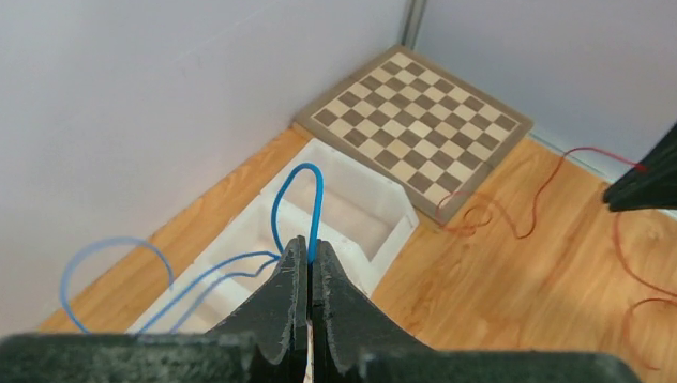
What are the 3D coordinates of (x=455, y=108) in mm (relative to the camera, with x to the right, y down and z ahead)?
(196, -140, 791)

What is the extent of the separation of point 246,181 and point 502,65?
50.2cm

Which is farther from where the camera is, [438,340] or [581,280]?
[581,280]

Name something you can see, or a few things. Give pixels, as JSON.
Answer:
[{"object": "blue cable", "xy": [317, 208]}]

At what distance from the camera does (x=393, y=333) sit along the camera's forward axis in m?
0.079

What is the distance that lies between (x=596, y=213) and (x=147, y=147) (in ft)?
2.129

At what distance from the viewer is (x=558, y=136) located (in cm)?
85.8

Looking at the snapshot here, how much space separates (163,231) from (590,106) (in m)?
0.708

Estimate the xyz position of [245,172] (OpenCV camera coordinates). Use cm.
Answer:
(-14.1, -2.8, 69.5)

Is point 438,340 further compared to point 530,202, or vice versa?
point 530,202

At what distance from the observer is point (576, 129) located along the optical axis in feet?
2.715

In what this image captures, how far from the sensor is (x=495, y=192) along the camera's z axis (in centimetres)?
72.7

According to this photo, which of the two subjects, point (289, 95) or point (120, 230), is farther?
point (289, 95)

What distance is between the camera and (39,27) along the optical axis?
343 mm

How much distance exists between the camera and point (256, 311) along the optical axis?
0.087 metres

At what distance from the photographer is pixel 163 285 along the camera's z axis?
1.891 ft

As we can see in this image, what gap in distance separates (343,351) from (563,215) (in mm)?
730

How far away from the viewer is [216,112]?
0.585 meters
